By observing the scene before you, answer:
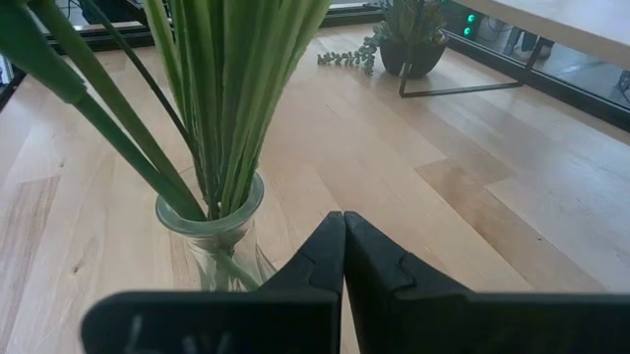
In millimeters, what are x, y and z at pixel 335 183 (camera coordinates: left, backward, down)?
(-20, -305, 9)

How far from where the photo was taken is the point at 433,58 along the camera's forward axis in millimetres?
463

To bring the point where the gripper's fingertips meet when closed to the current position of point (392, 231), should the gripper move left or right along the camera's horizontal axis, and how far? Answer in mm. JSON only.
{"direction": "right", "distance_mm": 53}

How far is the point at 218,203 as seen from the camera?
102 millimetres

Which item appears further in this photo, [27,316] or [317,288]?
[27,316]

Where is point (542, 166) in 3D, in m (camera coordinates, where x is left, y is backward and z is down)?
(-0.237, -0.328, -0.008)

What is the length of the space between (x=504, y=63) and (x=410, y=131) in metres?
0.27

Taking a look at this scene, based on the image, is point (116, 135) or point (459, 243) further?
point (459, 243)

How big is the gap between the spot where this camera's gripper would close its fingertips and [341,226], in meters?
0.02

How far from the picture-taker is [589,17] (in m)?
0.22

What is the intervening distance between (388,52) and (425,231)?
0.31 m

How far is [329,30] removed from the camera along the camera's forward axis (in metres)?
0.67

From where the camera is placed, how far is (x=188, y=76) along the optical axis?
0.258 feet

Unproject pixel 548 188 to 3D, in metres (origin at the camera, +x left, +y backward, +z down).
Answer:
(-0.224, -0.302, 0.013)

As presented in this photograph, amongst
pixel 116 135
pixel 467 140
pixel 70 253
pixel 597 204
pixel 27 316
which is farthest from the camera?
pixel 467 140

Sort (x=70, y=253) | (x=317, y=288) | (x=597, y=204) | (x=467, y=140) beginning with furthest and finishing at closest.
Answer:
(x=467, y=140) > (x=597, y=204) > (x=70, y=253) > (x=317, y=288)

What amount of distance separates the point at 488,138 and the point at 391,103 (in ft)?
0.42

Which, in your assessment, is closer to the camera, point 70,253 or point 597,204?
point 70,253

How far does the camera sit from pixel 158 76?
48.5cm

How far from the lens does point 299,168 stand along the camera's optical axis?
1.050ft

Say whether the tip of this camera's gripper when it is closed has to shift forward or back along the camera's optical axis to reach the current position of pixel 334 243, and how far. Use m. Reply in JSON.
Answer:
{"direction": "back", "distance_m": 0.030}

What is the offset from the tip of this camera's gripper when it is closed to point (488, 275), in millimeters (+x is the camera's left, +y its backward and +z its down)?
(-115, -120, 55)

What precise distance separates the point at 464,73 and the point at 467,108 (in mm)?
125

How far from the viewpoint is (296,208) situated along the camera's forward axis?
10.91 inches

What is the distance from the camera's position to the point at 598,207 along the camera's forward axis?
0.28 meters

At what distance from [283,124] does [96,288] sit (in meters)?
0.24

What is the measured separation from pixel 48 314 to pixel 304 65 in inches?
17.63
